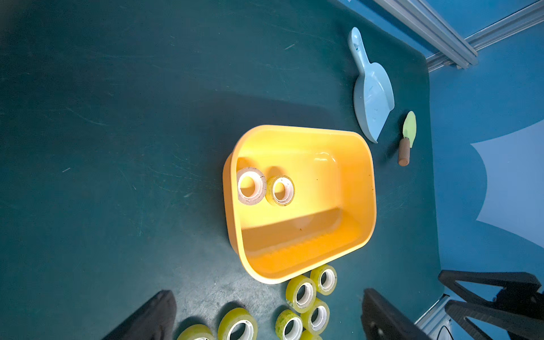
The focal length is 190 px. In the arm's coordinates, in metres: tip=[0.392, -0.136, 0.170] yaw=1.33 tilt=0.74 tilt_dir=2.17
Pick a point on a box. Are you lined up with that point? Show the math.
Box: pixel (294, 238)
Spot straight below the gripper: (200, 231)
Offset right in the image ~ 0.142 m
Offset up in the image ~ -0.023 m
Image right, in the arm's axes = (cos(yaw), sin(yaw)) = (cos(1.33), sin(1.33)) = (0.238, 0.971)
Image up, in the arm's axes = (-sin(yaw), cos(yaw)) = (-0.971, 0.238)
Move = offset right * image right + offset up * image up = 0.142 * (0.238, 0.971) + (-0.023) * (-0.971, 0.238) = (0.056, 0.132) m
New position = tip + move = (0.392, -0.136) + (0.056, 0.132) = (0.448, -0.004) m
Distance to move = sqrt(0.056**2 + 0.132**2) = 0.143 m
Lined up (within 0.02 m)? 0.143 >= 0.02, so no
